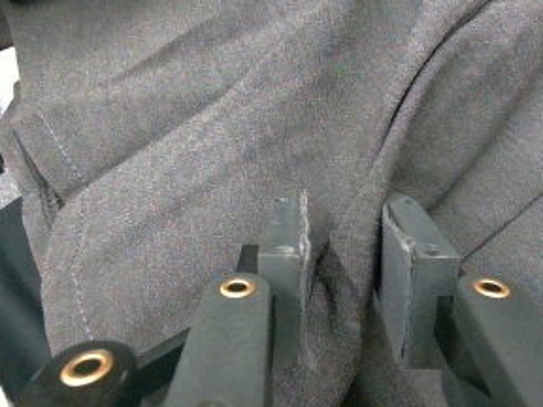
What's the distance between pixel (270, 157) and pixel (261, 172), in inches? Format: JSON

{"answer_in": 0.2}

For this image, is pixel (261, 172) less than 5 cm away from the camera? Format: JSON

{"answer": false}

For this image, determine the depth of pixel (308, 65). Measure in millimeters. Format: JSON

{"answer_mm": 131}

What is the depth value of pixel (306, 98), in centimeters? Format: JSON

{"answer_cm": 12.9}

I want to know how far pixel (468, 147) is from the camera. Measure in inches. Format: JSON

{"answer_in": 4.4}

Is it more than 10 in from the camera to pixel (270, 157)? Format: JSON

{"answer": false}

